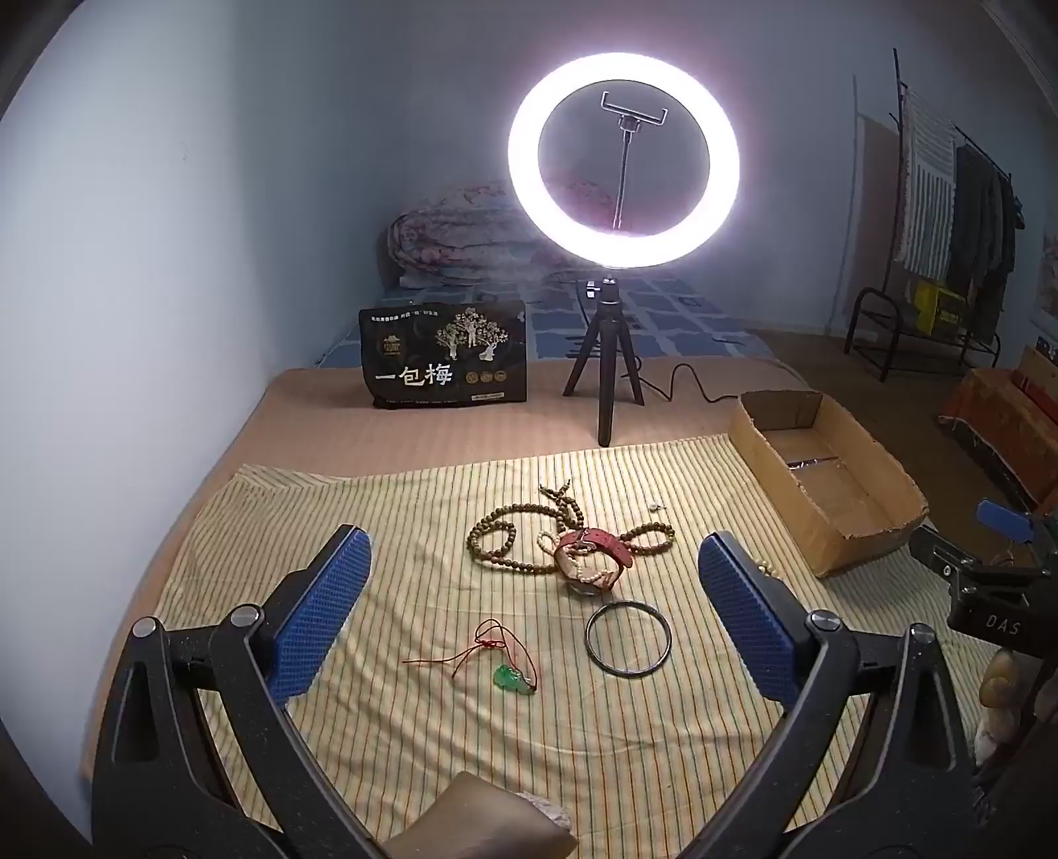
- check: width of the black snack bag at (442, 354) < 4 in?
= No
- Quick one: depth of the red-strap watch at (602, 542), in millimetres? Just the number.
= 307
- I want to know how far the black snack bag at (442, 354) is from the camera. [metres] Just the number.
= 0.560
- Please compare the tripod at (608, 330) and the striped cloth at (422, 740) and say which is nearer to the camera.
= striped cloth
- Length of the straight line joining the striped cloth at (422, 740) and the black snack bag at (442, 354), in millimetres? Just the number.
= 471
